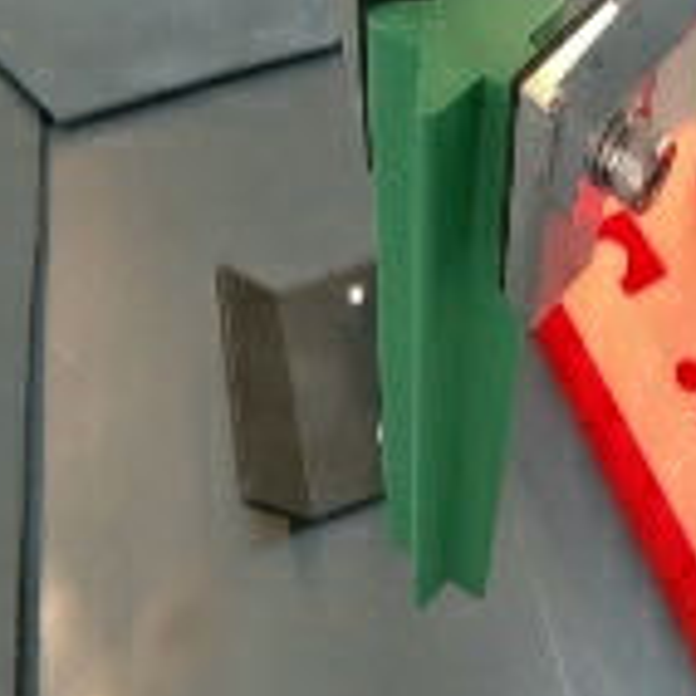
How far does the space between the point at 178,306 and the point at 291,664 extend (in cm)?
19.1

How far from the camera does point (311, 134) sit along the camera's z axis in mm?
539

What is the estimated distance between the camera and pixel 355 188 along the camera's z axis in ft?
1.672

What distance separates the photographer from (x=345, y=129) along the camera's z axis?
1.764 ft

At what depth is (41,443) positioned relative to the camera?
45.3cm

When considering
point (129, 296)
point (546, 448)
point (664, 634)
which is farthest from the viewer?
point (129, 296)

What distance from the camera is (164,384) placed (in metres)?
0.458

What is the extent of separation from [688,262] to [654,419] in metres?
0.078

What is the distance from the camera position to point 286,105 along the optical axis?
558 mm

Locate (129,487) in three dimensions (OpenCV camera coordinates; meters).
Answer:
(-0.117, 0.057, 0.429)

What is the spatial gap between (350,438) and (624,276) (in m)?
0.158

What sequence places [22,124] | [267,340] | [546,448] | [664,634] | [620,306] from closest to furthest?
[664,634] → [620,306] → [546,448] → [267,340] → [22,124]

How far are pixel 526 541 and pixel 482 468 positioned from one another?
0.191 metres

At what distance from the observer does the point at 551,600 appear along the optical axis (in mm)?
361

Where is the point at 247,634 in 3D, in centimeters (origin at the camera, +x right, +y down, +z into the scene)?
(-4.8, 10.5, 37.9)

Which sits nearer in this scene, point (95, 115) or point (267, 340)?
point (267, 340)

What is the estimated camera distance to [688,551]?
1.035 feet

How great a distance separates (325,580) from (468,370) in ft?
0.741

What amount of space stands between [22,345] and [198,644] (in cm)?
18.7

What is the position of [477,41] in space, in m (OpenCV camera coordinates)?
(0.023, -0.041, 0.134)

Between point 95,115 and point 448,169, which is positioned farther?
point 95,115

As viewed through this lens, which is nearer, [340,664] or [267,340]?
[340,664]

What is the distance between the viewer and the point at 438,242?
143mm
